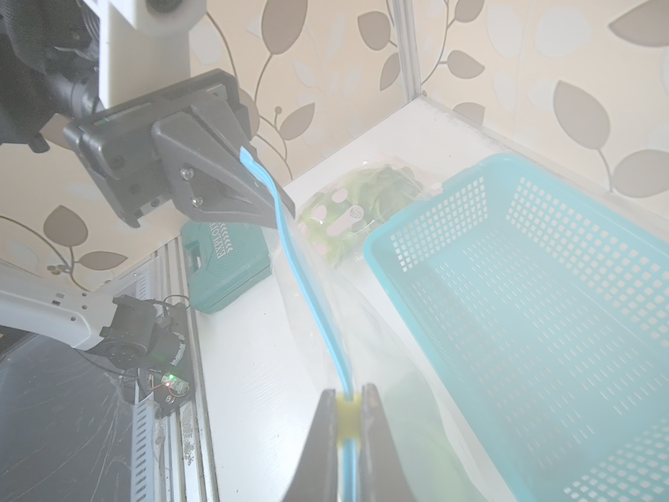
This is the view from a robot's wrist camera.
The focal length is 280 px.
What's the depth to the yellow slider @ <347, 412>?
~87 mm
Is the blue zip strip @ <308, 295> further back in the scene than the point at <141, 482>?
No
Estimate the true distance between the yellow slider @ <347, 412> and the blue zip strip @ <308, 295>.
~38 mm
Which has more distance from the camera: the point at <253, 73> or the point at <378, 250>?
The point at <253, 73>
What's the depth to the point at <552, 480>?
~286 mm
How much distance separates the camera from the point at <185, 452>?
~444 mm
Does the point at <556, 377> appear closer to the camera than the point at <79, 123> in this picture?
No
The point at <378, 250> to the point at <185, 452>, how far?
~413 mm
